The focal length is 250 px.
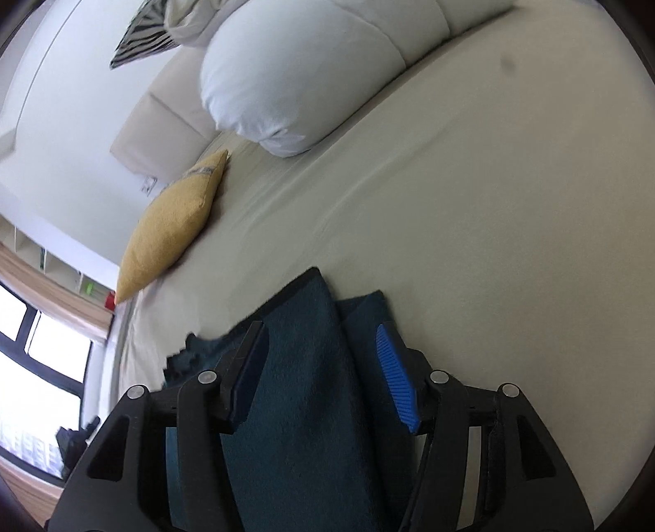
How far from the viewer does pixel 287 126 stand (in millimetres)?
261

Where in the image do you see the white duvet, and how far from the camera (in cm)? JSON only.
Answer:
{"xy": [295, 73], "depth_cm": 19.4}

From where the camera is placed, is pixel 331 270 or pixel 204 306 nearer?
pixel 331 270

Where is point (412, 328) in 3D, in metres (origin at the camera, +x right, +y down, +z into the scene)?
(0.048, 0.035, 0.134)

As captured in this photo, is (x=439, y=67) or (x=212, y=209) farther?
(x=212, y=209)

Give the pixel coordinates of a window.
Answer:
[36, 361]

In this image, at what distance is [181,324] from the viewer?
13.54 inches

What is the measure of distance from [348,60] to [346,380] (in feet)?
0.900

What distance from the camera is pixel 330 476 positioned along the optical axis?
111 millimetres

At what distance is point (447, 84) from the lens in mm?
182

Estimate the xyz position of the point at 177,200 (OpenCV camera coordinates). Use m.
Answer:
(-0.329, -0.143, 0.478)

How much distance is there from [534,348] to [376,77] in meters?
0.281

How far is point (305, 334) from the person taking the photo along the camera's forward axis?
0.177m

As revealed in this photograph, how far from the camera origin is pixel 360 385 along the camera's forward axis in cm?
13.6

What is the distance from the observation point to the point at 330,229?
0.217 metres

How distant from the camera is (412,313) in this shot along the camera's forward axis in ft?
0.453

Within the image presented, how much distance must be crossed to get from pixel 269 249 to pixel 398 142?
16.9cm

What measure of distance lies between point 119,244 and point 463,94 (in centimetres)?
210.9

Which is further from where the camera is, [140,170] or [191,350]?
[140,170]

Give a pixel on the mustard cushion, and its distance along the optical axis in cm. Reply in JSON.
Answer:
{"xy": [167, 233], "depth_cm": 46.3}
